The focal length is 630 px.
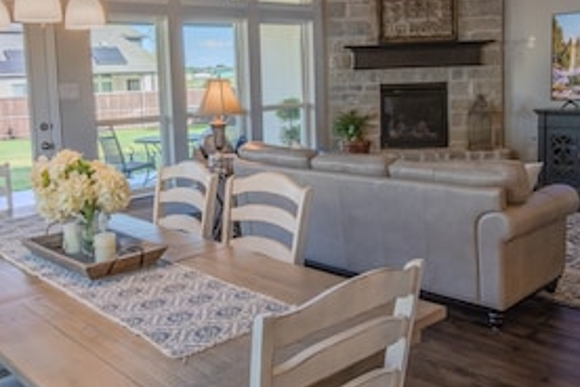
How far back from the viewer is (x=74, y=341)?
1.56 meters

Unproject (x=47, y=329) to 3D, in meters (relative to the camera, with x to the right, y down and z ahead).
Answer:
(-0.63, 0.35, 1.63)

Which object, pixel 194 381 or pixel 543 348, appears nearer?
pixel 194 381

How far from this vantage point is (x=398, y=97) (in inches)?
275

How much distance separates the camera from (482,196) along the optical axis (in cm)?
321

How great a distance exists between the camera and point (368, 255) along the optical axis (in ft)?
12.2

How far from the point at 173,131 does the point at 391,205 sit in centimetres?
271

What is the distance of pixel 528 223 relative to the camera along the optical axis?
3.26m

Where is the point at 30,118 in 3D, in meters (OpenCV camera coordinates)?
(-1.93, -0.56, 4.51)

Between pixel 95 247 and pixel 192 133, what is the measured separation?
3.85 meters

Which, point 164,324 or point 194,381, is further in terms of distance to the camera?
point 164,324

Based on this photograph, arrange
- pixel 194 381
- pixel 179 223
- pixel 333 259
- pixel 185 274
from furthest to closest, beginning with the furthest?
pixel 333 259 → pixel 179 223 → pixel 185 274 → pixel 194 381

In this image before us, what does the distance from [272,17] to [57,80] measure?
2532mm

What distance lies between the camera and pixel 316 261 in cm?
411

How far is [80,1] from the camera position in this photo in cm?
225

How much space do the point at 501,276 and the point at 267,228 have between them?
1587mm

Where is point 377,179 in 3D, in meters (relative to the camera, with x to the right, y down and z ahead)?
(0.47, -0.09, 3.53)

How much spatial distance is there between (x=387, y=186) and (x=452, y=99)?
3820 mm

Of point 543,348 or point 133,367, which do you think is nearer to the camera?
point 133,367

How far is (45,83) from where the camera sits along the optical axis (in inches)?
178

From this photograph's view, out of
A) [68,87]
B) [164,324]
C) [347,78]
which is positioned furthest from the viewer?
[347,78]

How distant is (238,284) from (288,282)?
6.1 inches

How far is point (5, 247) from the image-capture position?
2355 mm
